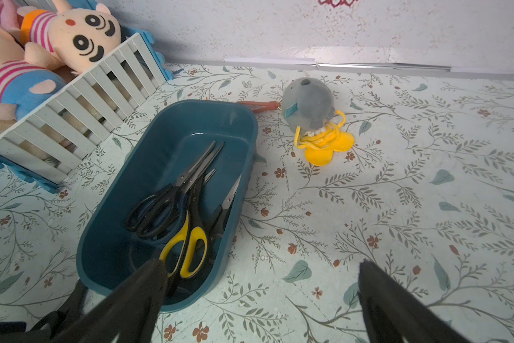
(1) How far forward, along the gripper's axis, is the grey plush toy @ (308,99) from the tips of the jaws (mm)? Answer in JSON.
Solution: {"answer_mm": 231}
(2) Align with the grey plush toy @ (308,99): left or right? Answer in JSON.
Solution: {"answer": "right"}
